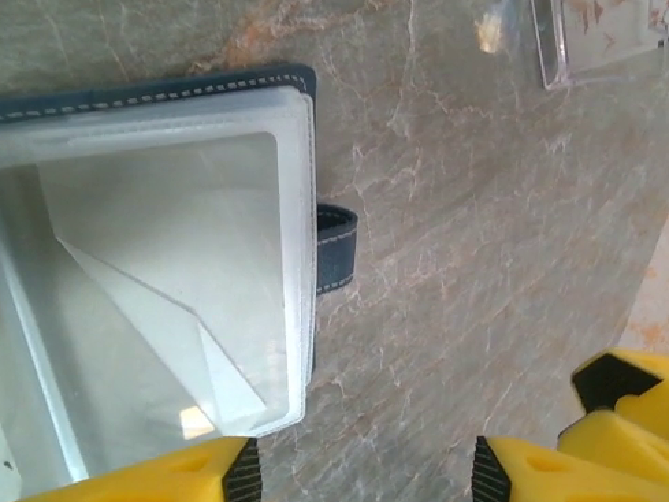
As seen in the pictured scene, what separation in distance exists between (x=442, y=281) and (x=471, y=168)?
0.05 m

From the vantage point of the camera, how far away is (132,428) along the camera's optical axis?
132 mm

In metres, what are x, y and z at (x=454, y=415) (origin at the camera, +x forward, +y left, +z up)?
(0.316, -0.072, -0.098)

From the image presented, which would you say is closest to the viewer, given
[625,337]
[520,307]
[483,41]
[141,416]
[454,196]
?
[141,416]

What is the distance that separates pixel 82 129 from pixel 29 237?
22 millimetres

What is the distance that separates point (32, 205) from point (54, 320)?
0.02 m

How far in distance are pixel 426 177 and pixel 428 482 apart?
211 mm

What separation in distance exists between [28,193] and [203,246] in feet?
0.13

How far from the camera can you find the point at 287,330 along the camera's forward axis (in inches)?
6.18

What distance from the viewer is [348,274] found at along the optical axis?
0.540 ft

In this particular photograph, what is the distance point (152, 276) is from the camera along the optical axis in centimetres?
12.0

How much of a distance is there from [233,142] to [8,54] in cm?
4.4

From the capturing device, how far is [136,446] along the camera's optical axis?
0.444 ft

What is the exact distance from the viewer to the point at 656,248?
0.57 meters

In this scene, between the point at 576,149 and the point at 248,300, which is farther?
the point at 576,149

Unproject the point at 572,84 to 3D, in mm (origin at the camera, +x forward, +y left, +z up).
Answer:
(263, -119, 83)

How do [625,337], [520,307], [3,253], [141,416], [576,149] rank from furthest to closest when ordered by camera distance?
1. [625,337]
2. [520,307]
3. [576,149]
4. [141,416]
5. [3,253]

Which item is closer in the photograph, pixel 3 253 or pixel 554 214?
pixel 3 253

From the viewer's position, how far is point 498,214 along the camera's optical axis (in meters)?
0.26

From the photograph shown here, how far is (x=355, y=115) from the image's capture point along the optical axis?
0.543ft

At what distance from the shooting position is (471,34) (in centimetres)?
19.3

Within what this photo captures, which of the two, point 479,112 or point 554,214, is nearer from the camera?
point 479,112

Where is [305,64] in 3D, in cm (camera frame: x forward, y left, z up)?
(14.5, 0.8, 5.0)
